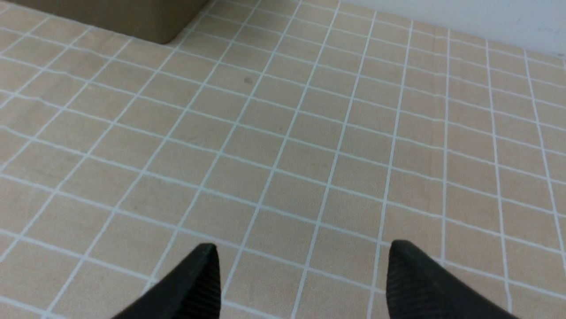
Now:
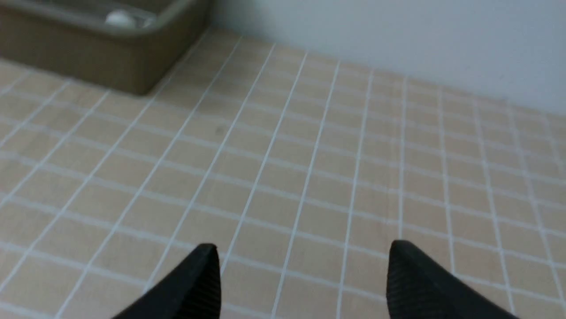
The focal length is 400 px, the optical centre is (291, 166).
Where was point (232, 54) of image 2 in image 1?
[262, 2]
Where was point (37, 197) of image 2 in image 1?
[59, 143]
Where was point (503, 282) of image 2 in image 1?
[558, 247]
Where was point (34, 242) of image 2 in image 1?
[56, 187]
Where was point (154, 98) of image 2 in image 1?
[179, 46]
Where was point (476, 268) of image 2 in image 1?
[527, 232]
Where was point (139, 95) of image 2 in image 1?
[162, 44]
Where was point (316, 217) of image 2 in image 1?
[352, 173]
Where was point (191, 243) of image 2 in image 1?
[219, 195]
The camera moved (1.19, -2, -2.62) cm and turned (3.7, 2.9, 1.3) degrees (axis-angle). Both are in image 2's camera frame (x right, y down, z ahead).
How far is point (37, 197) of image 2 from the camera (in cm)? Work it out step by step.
In image 1: (59, 143)
Lens distortion: small
With the camera's turn undone = (59, 143) rotated by (-3.7, -2.9, -1.3) degrees = (31, 174)
Parallax in y = 174 - 197 = -23 px
Pixels from centre = 174 - 166 = 8 px
Depth = (focal length * move down - pixels from centre * move ahead) / parallax = (400 * (-2) - 8 * (-2.62)) / (-23) = (-800 - (-20.96)) / (-23) = -779.04 / (-23) = 33.9 cm
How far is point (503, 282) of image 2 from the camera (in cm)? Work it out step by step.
In image 1: (558, 247)
Lens distortion: small
With the camera's turn undone = (558, 247) rotated by (-3.7, -2.9, -1.3) degrees = (535, 265)
Parallax in x = 535 - 503 = 32 px
Pixels from centre = 535 - 291 = 244 px
Depth = (focal length * move right - pixels from centre * move ahead) / parallax = (400 * 1.19 - 244 * (-2.62)) / 32 = (476 - (-639.28)) / 32 = 1115.28 / 32 = 34.9 cm
